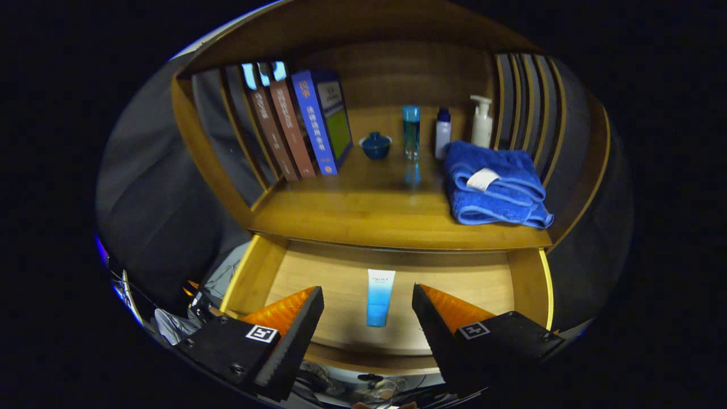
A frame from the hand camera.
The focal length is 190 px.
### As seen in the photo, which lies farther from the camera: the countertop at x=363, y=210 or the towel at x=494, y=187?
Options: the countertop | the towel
the countertop

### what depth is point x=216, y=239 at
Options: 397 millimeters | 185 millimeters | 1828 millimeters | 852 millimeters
852 millimeters

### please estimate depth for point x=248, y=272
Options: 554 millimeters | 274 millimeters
274 millimeters

